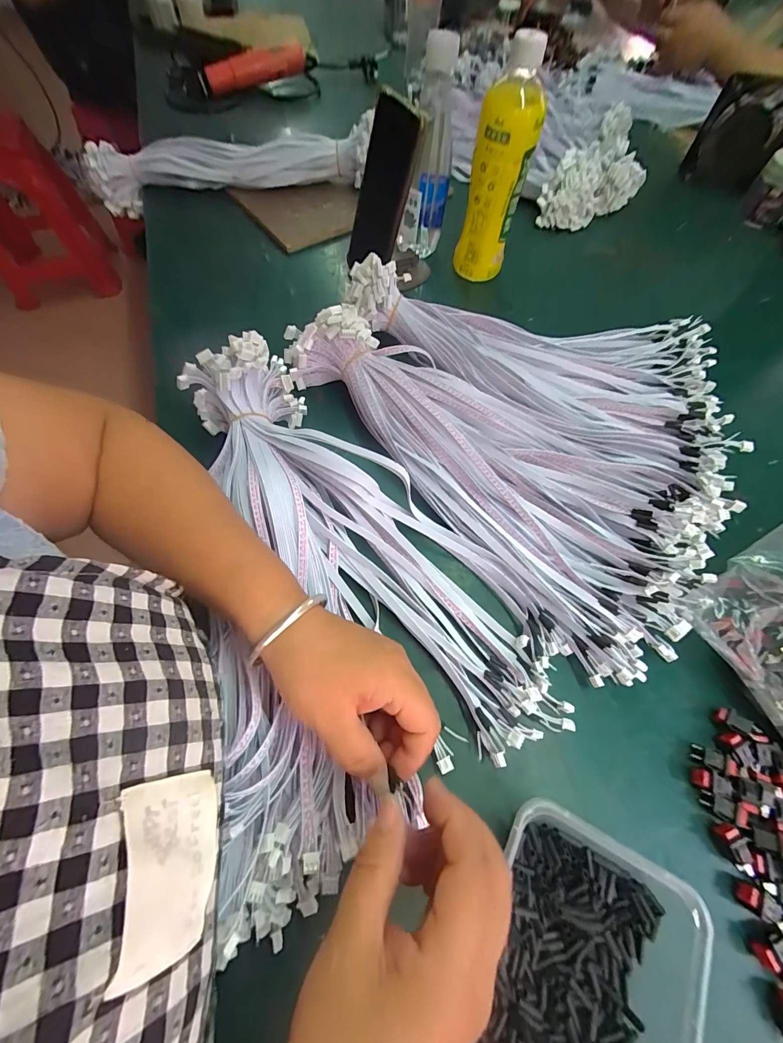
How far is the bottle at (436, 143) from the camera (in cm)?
45.4
